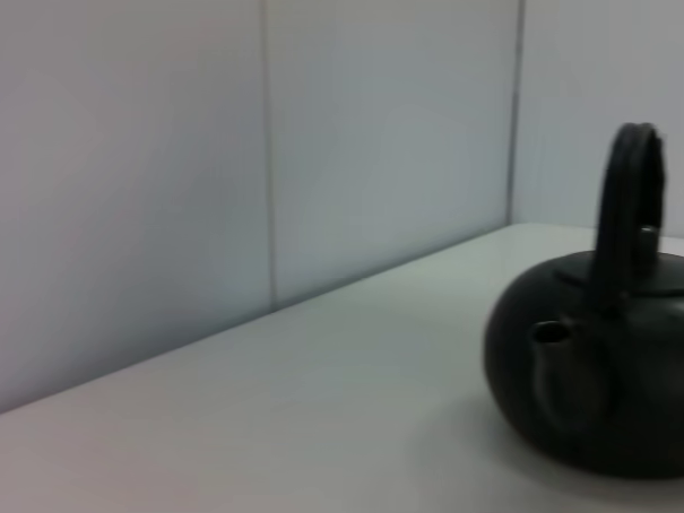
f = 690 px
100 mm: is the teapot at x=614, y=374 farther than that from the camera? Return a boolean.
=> true
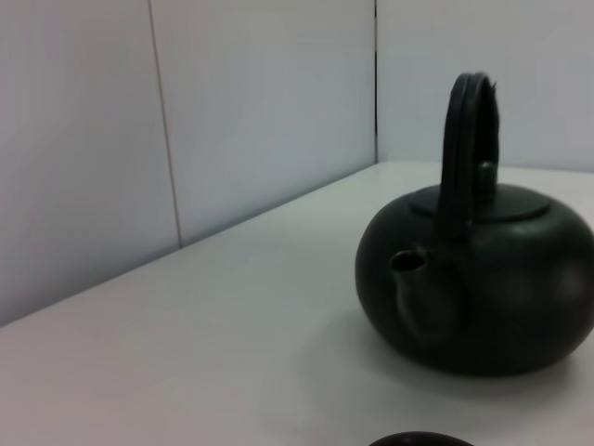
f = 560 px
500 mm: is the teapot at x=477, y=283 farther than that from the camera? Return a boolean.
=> false
